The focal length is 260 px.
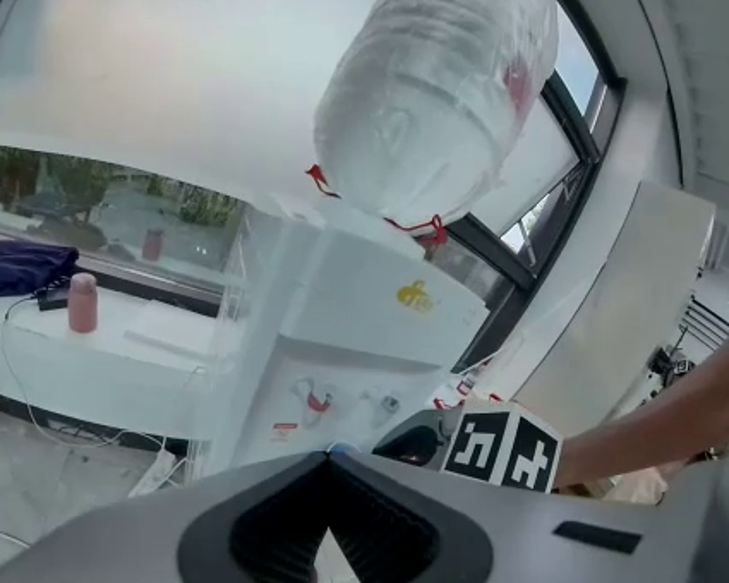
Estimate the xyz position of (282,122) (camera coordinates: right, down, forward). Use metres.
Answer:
(-0.228, -0.506, 0.681)

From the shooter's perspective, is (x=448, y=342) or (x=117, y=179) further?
(x=117, y=179)

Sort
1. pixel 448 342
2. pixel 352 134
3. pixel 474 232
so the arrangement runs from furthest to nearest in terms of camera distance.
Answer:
pixel 474 232 > pixel 448 342 > pixel 352 134

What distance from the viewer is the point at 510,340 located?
137.2cm

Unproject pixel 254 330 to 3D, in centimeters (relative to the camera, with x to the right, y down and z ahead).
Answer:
(-8.9, 3.0, 19.5)

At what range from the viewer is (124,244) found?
2.147 feet

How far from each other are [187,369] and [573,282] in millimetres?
1689

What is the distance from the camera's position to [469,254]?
1361 millimetres

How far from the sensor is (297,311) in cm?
20.2

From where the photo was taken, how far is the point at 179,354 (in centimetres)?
53.4

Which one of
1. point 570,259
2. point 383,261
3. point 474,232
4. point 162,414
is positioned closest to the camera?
point 383,261

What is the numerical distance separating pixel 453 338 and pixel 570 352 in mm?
1241

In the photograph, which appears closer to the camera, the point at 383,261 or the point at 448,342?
the point at 383,261

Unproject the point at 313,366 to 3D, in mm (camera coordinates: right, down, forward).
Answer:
(-58, 85, 281)

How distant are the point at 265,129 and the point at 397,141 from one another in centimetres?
62.8

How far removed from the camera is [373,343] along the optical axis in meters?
0.252

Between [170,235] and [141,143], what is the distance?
306 mm

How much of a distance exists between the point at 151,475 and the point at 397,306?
80.2cm

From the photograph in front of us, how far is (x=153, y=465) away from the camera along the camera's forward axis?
47.6cm

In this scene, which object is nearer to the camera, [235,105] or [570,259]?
[235,105]

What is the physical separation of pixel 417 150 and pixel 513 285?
4.744 feet

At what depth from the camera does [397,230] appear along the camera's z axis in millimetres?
312

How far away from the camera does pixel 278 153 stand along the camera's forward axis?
71.7 centimetres
